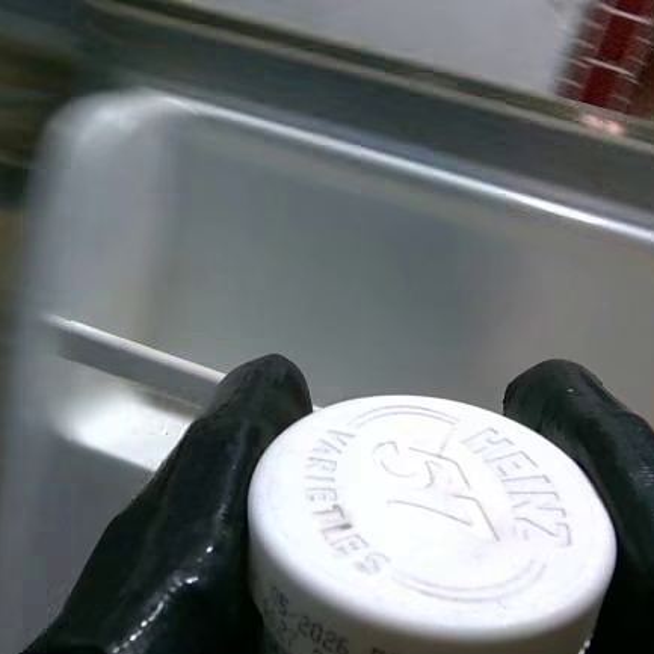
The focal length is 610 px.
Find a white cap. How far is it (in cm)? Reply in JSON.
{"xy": [432, 547], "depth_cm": 5.8}
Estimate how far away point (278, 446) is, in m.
0.068
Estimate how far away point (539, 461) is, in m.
0.068
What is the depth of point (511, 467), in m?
0.067
